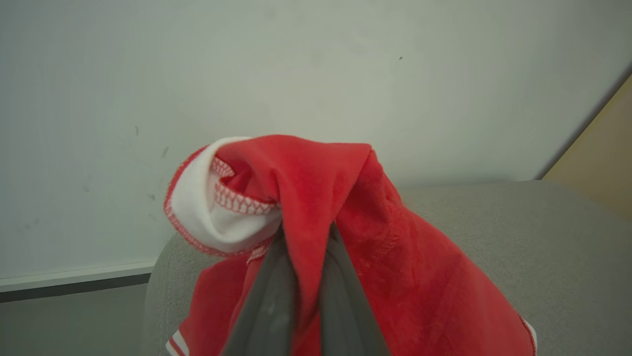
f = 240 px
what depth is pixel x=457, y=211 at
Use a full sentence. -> The camera sees pixel x=457, y=211 at a depth of 0.330 m.
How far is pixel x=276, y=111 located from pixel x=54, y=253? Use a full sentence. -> Pixel x=54, y=253 lies at a distance from pixel x=276, y=111 of about 0.503 m.
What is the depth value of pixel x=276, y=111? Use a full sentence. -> In camera coordinates, pixel x=276, y=111 has a depth of 0.375 m.
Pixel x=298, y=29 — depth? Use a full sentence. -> Pixel x=298, y=29 sits 0.308 m from the camera.
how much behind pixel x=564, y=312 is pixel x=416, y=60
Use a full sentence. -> The front-to-back separation from pixel x=564, y=312 back to pixel x=416, y=60 is 0.143 m.
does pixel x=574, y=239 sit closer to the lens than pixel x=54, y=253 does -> Yes.
